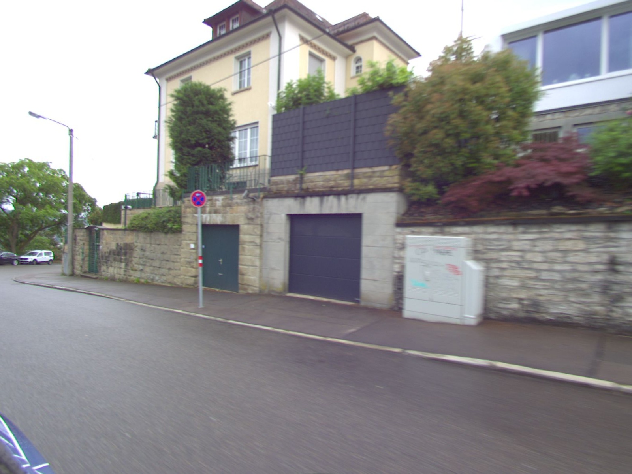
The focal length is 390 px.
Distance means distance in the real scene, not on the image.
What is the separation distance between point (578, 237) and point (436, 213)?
2.73 m

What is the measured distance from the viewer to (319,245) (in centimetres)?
1059

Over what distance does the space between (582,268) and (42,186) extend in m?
59.9

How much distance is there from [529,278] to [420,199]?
3.11 m

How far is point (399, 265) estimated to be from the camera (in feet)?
28.8

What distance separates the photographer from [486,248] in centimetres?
762

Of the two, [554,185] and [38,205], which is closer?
[554,185]

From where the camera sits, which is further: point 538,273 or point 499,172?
point 499,172

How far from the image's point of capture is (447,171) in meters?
8.52

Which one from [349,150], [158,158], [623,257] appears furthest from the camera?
[158,158]

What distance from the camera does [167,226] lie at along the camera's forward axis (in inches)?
582

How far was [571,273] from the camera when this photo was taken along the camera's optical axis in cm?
669

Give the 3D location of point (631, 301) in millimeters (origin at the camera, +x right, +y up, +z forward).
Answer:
(4974, -983, 6150)

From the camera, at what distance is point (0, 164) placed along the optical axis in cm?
4884

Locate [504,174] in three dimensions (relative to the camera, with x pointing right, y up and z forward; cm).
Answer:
(350, 113, 728)

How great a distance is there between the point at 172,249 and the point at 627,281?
1347cm

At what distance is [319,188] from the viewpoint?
34.9ft

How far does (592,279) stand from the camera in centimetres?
649

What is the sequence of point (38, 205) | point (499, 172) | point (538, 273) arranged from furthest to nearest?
1. point (38, 205)
2. point (499, 172)
3. point (538, 273)

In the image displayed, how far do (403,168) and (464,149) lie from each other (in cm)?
150

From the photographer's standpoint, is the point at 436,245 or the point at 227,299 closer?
the point at 436,245

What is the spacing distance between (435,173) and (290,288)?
510 centimetres

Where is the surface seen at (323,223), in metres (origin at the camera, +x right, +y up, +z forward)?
(0.21, 0.36, 10.49)
